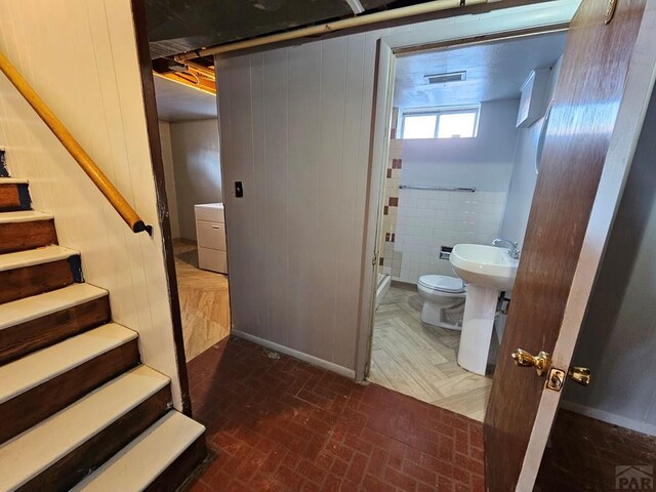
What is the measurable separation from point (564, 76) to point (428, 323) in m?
2.11

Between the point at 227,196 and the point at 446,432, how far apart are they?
6.73 feet

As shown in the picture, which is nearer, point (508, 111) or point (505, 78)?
point (505, 78)

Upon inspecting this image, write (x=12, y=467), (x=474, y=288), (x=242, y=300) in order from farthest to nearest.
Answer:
(x=242, y=300) > (x=474, y=288) > (x=12, y=467)

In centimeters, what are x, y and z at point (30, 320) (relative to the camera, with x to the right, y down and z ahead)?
(-122, 30, 111)

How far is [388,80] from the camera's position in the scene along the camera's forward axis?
4.55 ft

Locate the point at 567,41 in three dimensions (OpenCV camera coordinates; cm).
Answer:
(88, -75, 100)

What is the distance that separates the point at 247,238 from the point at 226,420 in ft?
3.81

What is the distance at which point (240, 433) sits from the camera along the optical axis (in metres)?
1.47

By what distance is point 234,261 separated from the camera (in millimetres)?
2148

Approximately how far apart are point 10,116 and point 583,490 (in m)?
3.35

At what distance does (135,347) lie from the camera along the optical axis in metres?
1.34

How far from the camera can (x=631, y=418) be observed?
1.53 meters

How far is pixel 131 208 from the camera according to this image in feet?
3.52

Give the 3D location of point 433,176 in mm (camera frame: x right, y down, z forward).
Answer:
(1181, -778, 3041)

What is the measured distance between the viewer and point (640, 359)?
146cm

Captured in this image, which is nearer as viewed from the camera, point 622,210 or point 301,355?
point 622,210

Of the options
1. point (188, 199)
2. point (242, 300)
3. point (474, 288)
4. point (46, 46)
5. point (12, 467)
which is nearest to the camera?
point (12, 467)

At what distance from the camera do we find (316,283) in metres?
1.86

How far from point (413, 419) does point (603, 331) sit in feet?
3.81

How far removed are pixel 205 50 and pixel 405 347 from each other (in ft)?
8.50

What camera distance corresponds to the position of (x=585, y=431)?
1.53 metres
